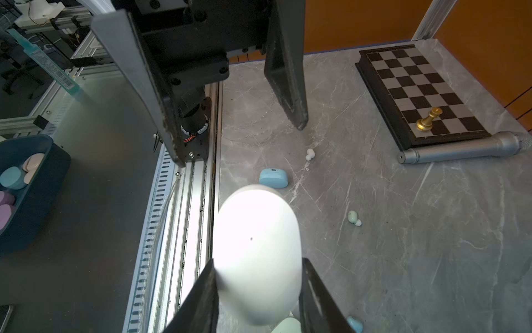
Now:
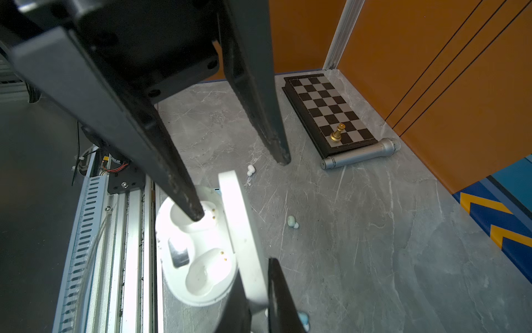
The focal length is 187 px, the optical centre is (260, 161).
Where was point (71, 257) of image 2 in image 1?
[149, 209]
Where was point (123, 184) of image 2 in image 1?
[190, 154]
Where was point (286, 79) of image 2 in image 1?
[362, 53]
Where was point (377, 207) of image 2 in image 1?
[477, 221]
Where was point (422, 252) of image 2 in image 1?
out of view
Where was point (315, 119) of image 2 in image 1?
[396, 101]
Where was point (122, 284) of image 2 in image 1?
[185, 241]
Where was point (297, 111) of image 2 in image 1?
[371, 92]
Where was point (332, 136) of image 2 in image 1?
[420, 124]
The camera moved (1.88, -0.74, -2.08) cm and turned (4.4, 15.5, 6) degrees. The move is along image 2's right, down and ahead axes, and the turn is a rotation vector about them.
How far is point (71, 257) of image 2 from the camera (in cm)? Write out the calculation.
Same point in image 1: (149, 209)
Lens distortion: small, but non-square pixels can throw off triangulation
Estimated depth ≈ 33.0 cm
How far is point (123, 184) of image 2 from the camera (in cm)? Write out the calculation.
Same point in image 1: (190, 154)
Lens distortion: small
With the camera's turn undone = (190, 154) rotated by (-4.4, -15.5, -6) degrees = (124, 180)
Parallax in y = 180 - 184 = -4 px, too small to triangulate
Estimated depth ≈ 40.5 cm
